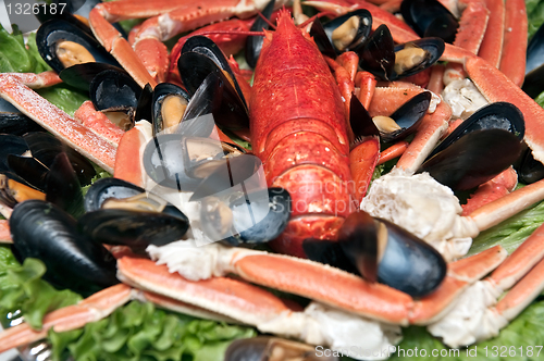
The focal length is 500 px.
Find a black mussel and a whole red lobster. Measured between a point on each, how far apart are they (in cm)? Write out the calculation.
Black mussel: at (133, 226), depth ≈ 26.1 cm
Whole red lobster: at (301, 135), depth ≈ 32.8 cm
Difference in the image plane ≈ 10.6 cm
Depth difference = 32.8 - 26.1 = 6.7 cm
Total distance = √(difference in the image plane² + depth difference²) = √(10.6² + 6.7²) = 12.5 cm
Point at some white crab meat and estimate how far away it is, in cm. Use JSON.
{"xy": [422, 211], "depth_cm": 27.6}
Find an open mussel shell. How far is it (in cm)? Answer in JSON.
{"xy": [381, 254], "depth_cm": 25.2}
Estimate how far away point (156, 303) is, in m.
0.27
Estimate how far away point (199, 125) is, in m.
0.32
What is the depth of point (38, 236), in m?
0.26
